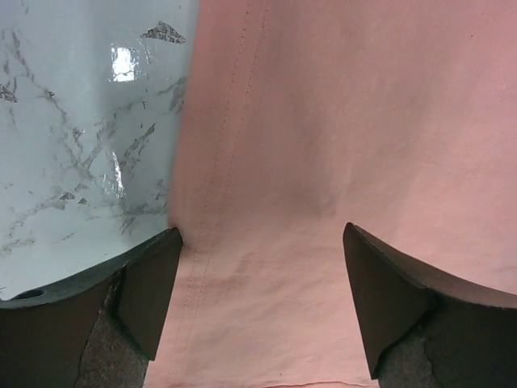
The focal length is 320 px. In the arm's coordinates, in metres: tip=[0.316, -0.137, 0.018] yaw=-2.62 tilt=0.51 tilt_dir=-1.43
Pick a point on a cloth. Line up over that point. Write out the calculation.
Cloth: pixel (367, 113)
Where the gripper would land: (255, 224)
Gap right in the image ≈ 0.051 m
Gap up in the image ≈ 0.053 m
Image right, in the arm's axes = (cos(yaw), sin(yaw)) = (cos(-2.62), sin(-2.62)) = (-0.867, -0.498)
Image up, in the arm's axes = (-sin(yaw), cos(yaw)) = (0.498, -0.867)
Move = gap right × image right + gap up × image up = 0.051 × (-0.867, -0.498) + 0.053 × (0.498, -0.867) = (-0.018, -0.071) m
New position = tip + move = (0.316, -0.137) + (-0.018, -0.071) = (0.298, -0.208) m
Distance to move = √((-0.018)² + (-0.071)²) = 0.073 m
Already lined up (within 0.02 m)? 0.073 ≥ 0.02, so no
